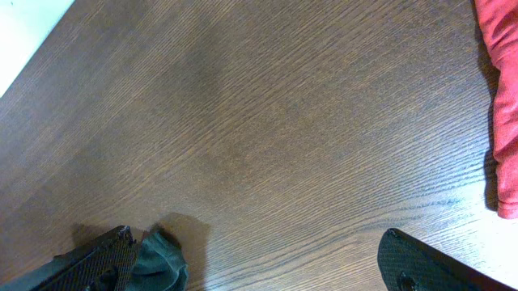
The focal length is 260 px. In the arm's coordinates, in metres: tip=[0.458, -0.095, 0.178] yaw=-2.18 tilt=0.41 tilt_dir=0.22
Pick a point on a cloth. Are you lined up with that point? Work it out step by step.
Cloth: pixel (504, 57)
Where the gripper would land: (312, 152)
Error right in the image ≈ 0.143 m
Error up in the image ≈ 0.085 m
Image right, in the arm's axes = (cos(yaw), sin(yaw)) = (cos(-2.18), sin(-2.18)) = (-0.572, -0.820)
Image up, in the arm's axes = (-sin(yaw), cos(yaw)) = (0.820, -0.572)
Move = error right · image right + error up · image up = 0.143 · (-0.572, -0.820) + 0.085 · (0.820, -0.572) = (-0.012, -0.166) m
Goal = tip + move = (0.458, -0.095) + (-0.012, -0.166) = (0.446, -0.261) m
Distance to move = √((-0.012)² + (-0.166)²) = 0.166 m
Lined up (within 0.02 m)? 0.166 ≥ 0.02, so no
